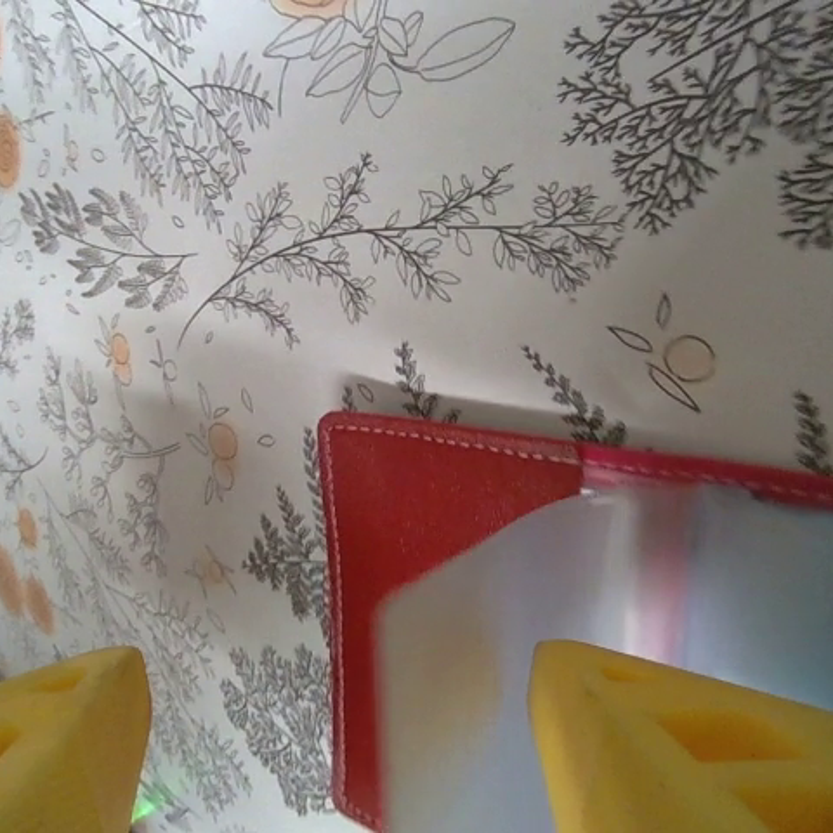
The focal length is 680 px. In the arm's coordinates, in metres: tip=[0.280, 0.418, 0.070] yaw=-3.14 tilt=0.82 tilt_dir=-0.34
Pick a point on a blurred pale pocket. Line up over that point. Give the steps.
Blurred pale pocket: pixel (509, 634)
Going straight down, the gripper lands at: (526, 566)
Error right in the picture ≈ -0.003 m
Error up in the picture ≈ -0.016 m
Picture right, in the arm's axes = (cos(yaw), sin(yaw)) = (cos(-3.14), sin(-3.14)) = (-1.000, -0.002)
Picture up, in the arm's axes = (-sin(yaw), cos(yaw)) = (0.002, -1.000)
Move = error right × picture right + error up × picture up = -0.003 × (-1.000, -0.002) + (-0.016) × (0.002, -1.000) = (0.003, 0.016) m
Target = tip + move = (0.280, 0.418) + (0.003, 0.016) = (0.283, 0.434) m
Length of the move = √(0.003² + 0.016²) = 0.016 m
Lined up before moving (within 0.02 m)? 0.016 < 0.02, so yes
